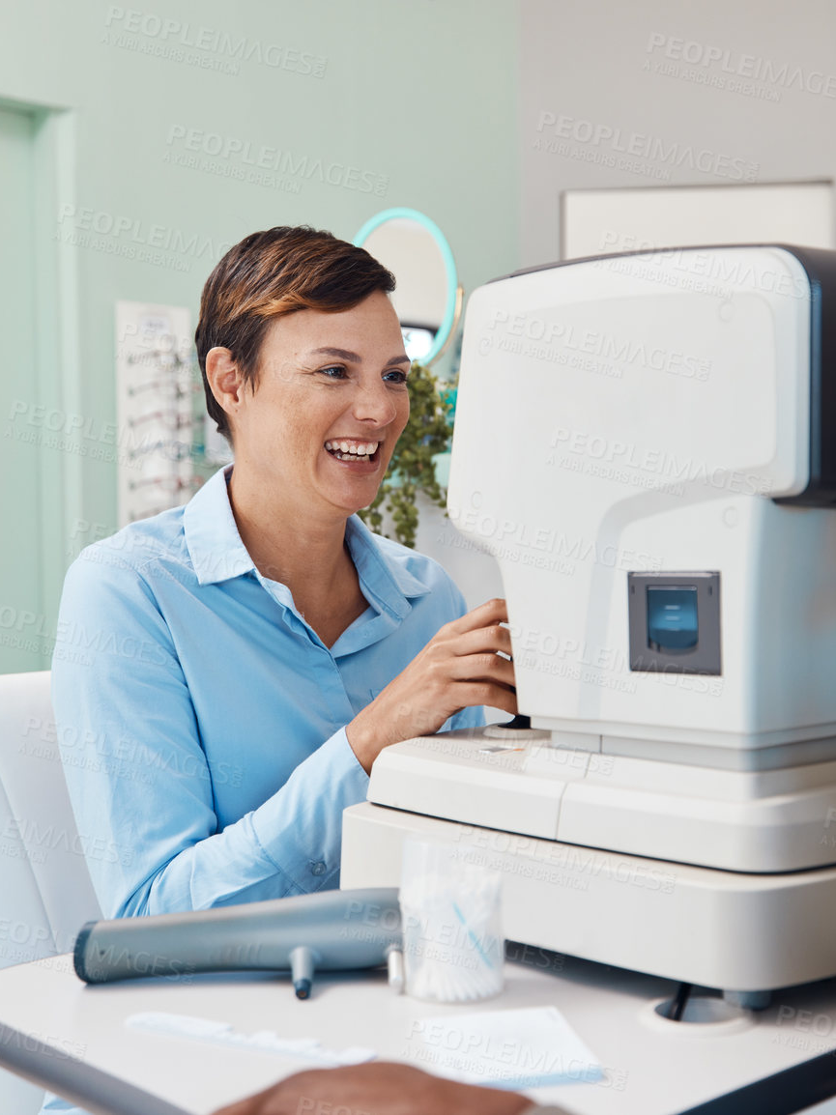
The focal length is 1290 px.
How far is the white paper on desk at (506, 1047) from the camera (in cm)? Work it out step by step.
Opposite edges: (416, 1057), (586, 1045)
Actual size ≈ 10.5 cm
Size in the image = √((586 - 416)² + (1057 - 1045)²) = 170 px
Distance from the camera = focal length × actual size / size in the image = 1290 × 10.5 / 170 = 79.7 cm
